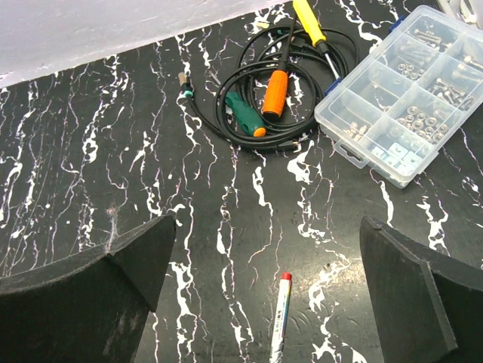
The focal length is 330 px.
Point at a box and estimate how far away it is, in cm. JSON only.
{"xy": [418, 91], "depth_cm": 36.6}
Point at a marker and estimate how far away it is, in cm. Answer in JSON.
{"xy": [280, 318], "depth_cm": 33.6}
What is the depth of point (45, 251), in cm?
43.2
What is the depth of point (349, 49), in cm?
45.1
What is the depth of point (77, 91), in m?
0.54
